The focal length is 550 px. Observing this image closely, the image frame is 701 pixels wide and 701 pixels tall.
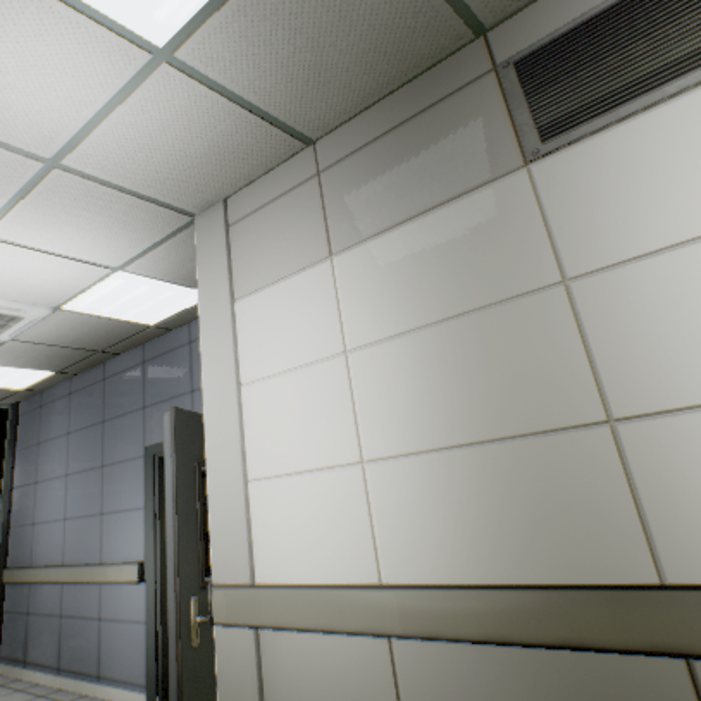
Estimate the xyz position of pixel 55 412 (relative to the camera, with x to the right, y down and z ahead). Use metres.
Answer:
(-3.83, 0.79, 6.88)

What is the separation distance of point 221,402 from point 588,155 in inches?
84.1

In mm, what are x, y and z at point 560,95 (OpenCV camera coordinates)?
(809, -1002, 2146)

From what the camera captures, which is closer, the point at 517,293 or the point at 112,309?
the point at 517,293

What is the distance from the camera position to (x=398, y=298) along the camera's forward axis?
8.20ft

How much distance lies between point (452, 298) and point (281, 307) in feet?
3.22

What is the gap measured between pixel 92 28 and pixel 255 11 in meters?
0.65

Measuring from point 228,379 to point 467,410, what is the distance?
1389 mm

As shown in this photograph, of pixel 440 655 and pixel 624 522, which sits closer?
pixel 624 522

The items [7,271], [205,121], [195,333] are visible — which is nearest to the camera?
[205,121]

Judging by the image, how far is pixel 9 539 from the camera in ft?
23.5

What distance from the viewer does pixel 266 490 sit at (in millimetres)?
2842

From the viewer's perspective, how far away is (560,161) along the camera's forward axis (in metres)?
2.13

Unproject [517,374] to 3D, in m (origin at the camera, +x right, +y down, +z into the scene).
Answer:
(0.60, 0.07, 2.16)

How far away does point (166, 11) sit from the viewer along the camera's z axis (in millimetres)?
1918

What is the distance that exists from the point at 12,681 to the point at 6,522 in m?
1.85

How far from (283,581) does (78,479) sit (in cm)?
461

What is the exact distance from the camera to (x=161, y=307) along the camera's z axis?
16.1 feet

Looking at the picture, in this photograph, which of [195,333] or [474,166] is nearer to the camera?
[474,166]

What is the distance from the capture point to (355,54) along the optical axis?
7.63ft

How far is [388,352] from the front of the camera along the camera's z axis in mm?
2501

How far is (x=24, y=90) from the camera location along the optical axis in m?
2.16

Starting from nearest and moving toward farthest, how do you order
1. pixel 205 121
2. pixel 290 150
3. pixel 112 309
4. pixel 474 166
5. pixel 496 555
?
1. pixel 496 555
2. pixel 474 166
3. pixel 205 121
4. pixel 290 150
5. pixel 112 309
